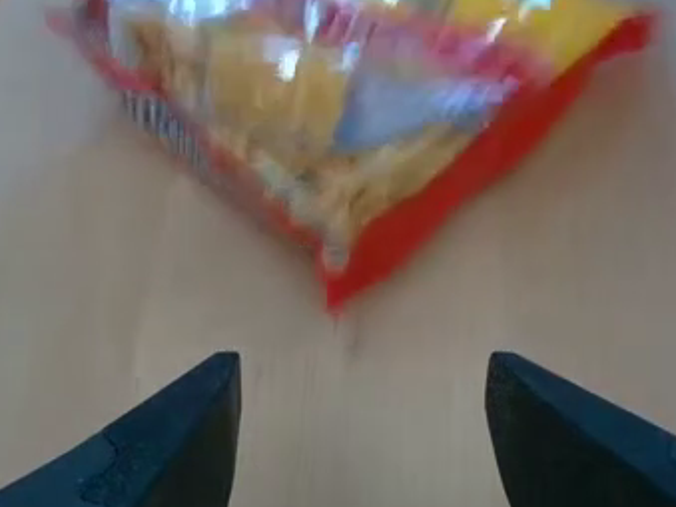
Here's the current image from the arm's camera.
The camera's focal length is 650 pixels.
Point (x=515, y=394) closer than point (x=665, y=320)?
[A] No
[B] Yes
B
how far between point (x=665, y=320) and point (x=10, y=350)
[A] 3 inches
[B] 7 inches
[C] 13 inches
B
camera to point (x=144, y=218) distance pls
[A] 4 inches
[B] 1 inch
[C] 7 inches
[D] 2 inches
C
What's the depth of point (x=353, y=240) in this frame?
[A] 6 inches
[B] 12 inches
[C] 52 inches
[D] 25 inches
A
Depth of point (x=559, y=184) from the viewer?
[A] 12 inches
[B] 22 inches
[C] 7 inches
C
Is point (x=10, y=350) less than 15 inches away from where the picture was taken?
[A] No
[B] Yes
B
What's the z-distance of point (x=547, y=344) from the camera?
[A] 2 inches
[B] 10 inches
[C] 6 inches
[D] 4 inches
C
